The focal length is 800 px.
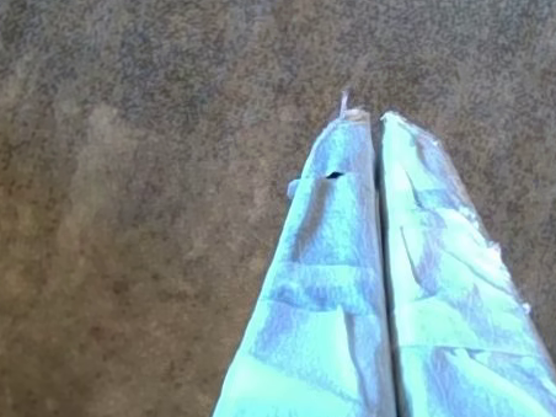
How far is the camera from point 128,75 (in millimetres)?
573

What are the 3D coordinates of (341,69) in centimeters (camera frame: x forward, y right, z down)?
(56.9, 4.5, -10.0)

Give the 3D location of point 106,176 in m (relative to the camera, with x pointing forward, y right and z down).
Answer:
(0.577, -0.124, -0.023)

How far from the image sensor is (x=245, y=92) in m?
0.572

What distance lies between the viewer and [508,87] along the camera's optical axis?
0.568 metres

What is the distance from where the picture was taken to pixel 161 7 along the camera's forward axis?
1.870ft

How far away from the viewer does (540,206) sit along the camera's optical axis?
1.876ft

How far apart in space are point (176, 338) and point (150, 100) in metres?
0.174

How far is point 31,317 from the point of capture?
1.911ft

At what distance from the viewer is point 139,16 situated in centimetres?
57.1

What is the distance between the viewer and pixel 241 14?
1.867 ft

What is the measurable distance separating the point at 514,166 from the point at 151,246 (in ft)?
0.880

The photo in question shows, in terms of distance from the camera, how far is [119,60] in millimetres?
572

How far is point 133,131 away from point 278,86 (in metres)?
0.109

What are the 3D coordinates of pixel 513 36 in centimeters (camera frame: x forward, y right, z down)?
(56.6, 16.9, -12.4)
